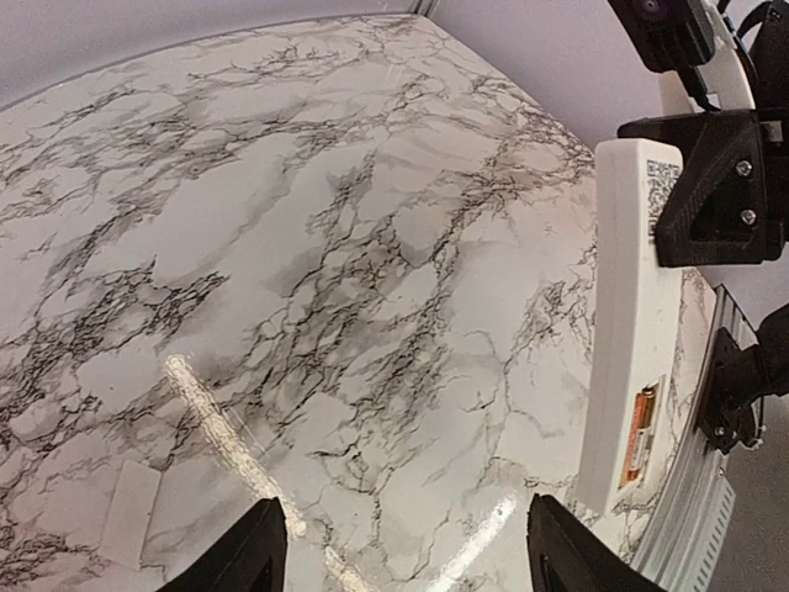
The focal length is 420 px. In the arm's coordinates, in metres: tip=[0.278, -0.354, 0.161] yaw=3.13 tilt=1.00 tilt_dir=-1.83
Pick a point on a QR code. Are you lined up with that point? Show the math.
QR code: at (661, 173)
Spot straight below the gripper: (314, 523)
Offset right in the image ≈ 0.074 m
Offset up in the image ≈ 0.096 m
Image right, in the arm's axes = (cos(yaw), sin(yaw)) = (cos(3.13), sin(3.13)) = (-1.000, 0.012)
Image up, in the arm's axes = (-sin(yaw), cos(yaw)) = (-0.012, -1.000)
Move = offset right × image right + offset up × image up = 0.074 × (-1.000, 0.012) + 0.096 × (-0.012, -1.000) = (-0.075, -0.095) m
Goal = tip + move = (0.278, -0.354) + (-0.075, -0.095) = (0.203, -0.449) m
Distance to move = √((-0.075)² + (-0.095)²) = 0.121 m
Lined up (within 0.02 m)? 0.121 ≥ 0.02, so no
